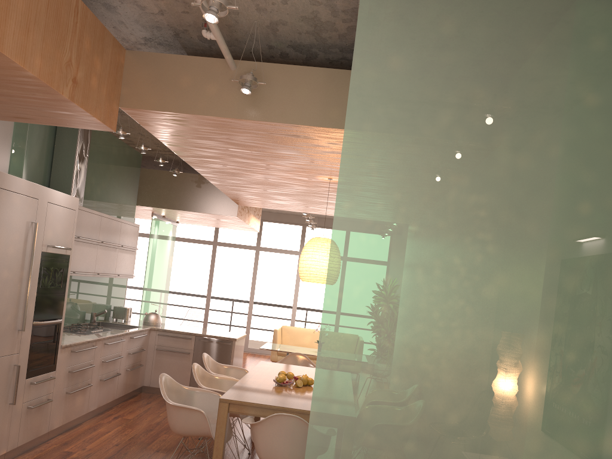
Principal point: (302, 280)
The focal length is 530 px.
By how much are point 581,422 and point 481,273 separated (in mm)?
800

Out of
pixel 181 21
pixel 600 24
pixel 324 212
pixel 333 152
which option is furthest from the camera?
pixel 324 212

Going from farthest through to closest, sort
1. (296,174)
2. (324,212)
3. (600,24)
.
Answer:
1. (324,212)
2. (296,174)
3. (600,24)

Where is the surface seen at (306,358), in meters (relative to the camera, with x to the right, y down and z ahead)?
(0.06, 0.99, 6.69)

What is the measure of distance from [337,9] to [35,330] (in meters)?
3.47

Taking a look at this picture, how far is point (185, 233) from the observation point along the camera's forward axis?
12.4 m

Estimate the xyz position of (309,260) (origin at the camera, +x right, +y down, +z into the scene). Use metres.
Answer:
(0.07, -0.19, 5.00)

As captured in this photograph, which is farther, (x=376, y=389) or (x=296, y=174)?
(x=296, y=174)

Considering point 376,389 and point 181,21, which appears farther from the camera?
point 181,21

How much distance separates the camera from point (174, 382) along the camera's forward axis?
447 cm

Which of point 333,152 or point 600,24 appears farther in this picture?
point 333,152

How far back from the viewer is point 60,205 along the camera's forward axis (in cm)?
463

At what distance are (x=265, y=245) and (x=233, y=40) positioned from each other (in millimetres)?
8605

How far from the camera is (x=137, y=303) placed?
12501 mm

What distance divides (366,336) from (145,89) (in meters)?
2.40

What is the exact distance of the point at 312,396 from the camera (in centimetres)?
246

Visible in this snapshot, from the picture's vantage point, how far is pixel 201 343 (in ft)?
23.5

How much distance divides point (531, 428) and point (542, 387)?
19 cm

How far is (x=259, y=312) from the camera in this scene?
12.3 metres

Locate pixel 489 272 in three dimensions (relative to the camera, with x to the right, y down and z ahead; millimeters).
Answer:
(857, -39, 2411)

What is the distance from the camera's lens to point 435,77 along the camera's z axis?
2444 mm

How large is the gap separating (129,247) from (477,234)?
541 centimetres

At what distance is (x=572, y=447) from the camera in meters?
2.37
